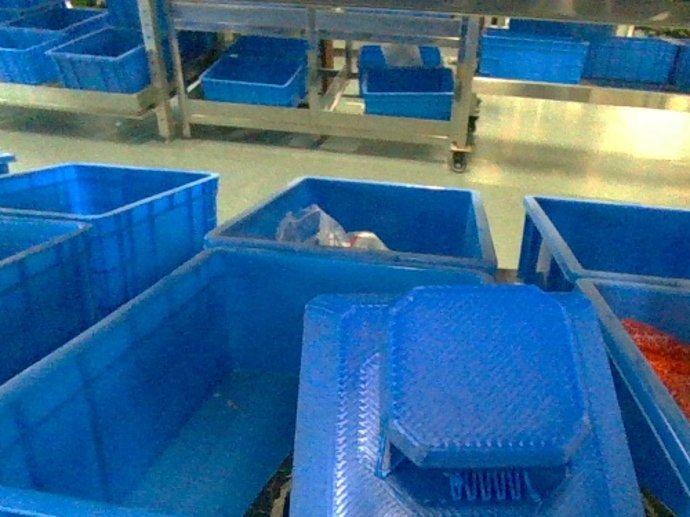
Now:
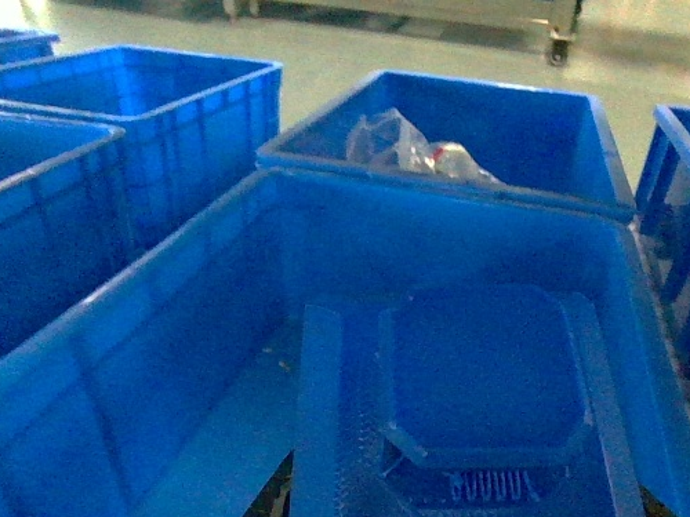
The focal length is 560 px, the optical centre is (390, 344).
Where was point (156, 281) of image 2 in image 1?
[135, 323]
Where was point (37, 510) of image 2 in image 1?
[51, 485]
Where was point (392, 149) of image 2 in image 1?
[314, 237]
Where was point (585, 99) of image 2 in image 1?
[469, 193]
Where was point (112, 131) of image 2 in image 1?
[80, 226]
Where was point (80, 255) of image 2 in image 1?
[53, 325]
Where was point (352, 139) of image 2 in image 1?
[281, 230]
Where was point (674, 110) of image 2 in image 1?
[537, 199]
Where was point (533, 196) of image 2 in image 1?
[421, 258]
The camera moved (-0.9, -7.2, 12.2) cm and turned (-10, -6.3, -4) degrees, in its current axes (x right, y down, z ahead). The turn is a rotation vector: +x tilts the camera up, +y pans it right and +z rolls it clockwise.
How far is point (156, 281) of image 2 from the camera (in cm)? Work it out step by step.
Same point in image 1: (135, 323)
Lens distortion: small
With the camera's turn undone = (135, 323) rotated by (10, 6.3, 4) degrees = (206, 211)
Parallax in y = 211 − 281 = -70 px
Pixels from centre = 211 − 344 = -133 px
Depth = (focal length × move down − pixels from centre × move ahead) / parallax = (560 × (-7.2) − (-133) × 12.2) / (-70) = (-4032 − (-1622.6)) / (-70) = -2409.4 / (-70) = 34.4 cm
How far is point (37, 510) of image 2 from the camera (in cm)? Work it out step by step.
Same point in image 1: (51, 485)
Lens distortion: small
With the camera's turn undone = (51, 485) rotated by (10, 6.3, 4) degrees = (132, 360)
Parallax in y = 360 − 510 = -150 px
Pixels from centre = 360 − 344 = 16 px
Depth = (focal length × move down − pixels from centre × move ahead) / parallax = (560 × (-7.2) − 16 × 12.2) / (-150) = (-4032 − 195.2) / (-150) = -4227.2 / (-150) = 28.2 cm
